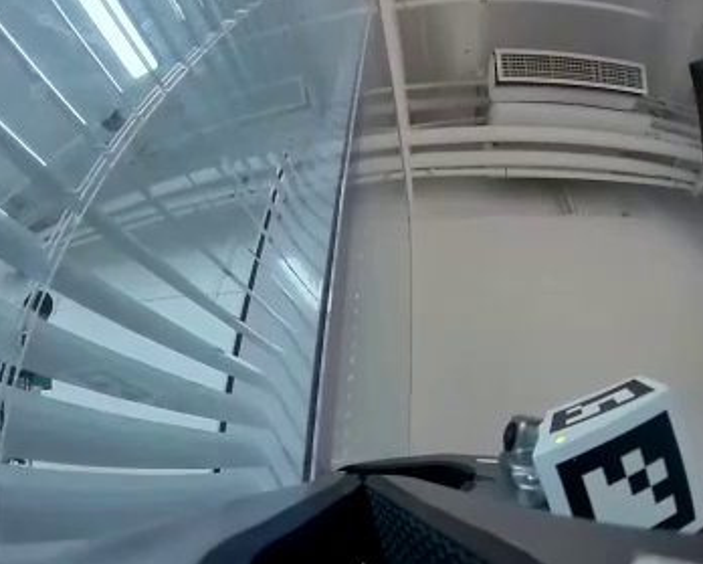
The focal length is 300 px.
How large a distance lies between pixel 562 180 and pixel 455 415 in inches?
79.50

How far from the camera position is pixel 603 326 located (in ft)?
4.85

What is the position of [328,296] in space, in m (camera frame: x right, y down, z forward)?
(-0.017, 0.010, 0.220)

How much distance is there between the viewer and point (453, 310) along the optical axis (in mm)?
1700

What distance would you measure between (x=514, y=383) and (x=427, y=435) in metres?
0.54

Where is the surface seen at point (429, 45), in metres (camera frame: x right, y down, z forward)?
(0.522, -1.634, 1.816)

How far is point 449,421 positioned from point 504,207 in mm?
1541

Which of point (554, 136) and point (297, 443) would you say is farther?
point (554, 136)

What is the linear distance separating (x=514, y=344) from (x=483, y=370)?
0.24 m

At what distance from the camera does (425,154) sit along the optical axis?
180.8 centimetres

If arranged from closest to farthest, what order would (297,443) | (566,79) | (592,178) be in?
(297,443), (566,79), (592,178)

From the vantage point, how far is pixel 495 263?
181.5 cm

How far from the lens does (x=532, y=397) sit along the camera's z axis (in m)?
1.37

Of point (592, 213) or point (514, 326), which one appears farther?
point (592, 213)

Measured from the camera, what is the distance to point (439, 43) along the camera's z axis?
1.79m

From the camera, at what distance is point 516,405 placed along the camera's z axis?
4.495 ft

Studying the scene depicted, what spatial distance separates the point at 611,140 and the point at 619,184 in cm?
78.8

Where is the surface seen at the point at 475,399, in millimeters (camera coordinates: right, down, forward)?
(641, 593, 1422)

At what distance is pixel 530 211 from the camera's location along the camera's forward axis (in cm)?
200.7

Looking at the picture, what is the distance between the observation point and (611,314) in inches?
59.17

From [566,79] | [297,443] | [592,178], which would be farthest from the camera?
[592,178]

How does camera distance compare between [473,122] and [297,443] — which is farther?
[473,122]

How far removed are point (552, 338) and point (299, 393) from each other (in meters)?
1.78
